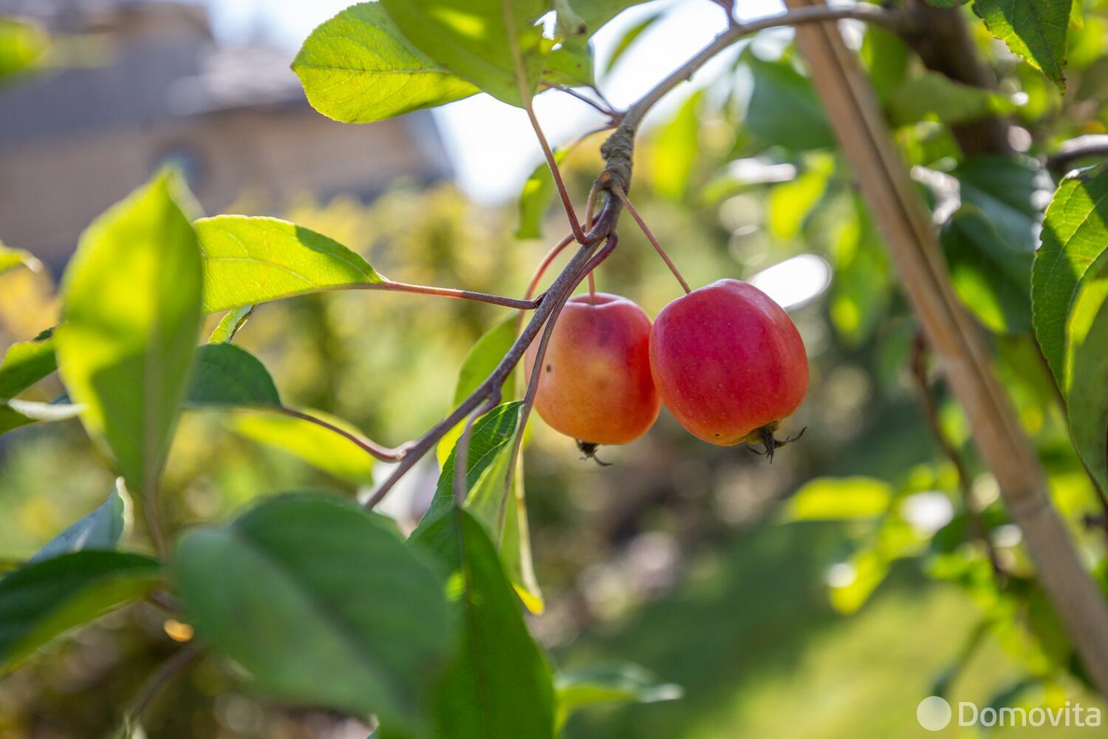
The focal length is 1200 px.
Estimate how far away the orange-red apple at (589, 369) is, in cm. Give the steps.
Endpoints: (599, 292), (598, 445)
Real size ≈ 3.2 cm
Size in pixels = √((599 - 598)² + (445 - 292)²) = 153 px
Depth = focal length · real size / size in pixels = 1200 · 3.2 / 153 = 25.1 cm
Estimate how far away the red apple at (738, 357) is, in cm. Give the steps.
Endpoints: (728, 279), (728, 446)
Real size ≈ 3.2 cm
Size in pixels = 446 - 279 = 167 px
Depth = focal length · real size / size in pixels = 1200 · 3.2 / 167 = 23.0 cm
